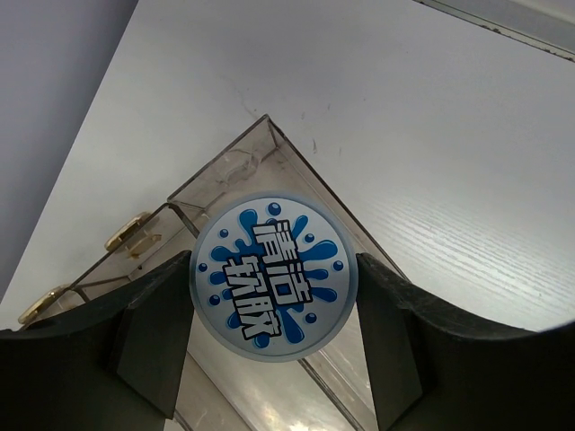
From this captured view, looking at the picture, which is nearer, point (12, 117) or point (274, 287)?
point (274, 287)

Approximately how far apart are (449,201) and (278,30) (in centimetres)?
19.0

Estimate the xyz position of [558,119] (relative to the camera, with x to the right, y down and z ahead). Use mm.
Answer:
(201, -75, 260)

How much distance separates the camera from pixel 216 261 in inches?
5.23

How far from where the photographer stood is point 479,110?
0.264 metres

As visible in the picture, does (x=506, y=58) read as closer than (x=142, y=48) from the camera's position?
Yes

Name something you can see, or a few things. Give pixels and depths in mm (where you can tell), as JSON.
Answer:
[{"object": "clear jar", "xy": [273, 277]}, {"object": "organiser tray", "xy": [220, 162], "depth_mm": 213}]

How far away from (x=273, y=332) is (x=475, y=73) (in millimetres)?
254

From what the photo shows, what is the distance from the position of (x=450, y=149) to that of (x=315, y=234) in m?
0.185

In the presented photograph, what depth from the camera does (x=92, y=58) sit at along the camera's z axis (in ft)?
0.946

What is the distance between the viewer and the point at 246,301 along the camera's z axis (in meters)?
0.131

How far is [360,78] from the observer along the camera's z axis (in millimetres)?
272

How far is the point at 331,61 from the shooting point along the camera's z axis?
274mm

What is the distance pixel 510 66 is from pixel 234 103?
214 mm

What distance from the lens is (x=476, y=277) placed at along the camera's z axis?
25.8 centimetres

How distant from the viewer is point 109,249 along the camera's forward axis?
0.768ft

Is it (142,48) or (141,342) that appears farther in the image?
(142,48)

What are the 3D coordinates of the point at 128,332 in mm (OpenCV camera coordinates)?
(-39, 27, 84)
